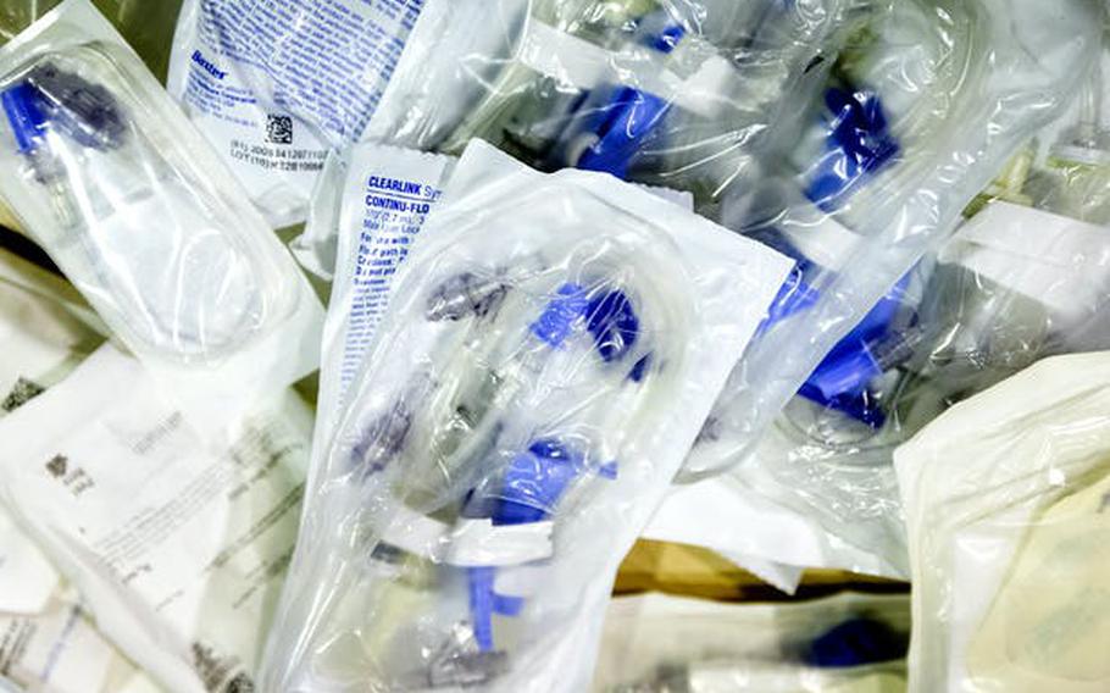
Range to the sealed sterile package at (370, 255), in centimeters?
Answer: 50.2 centimeters
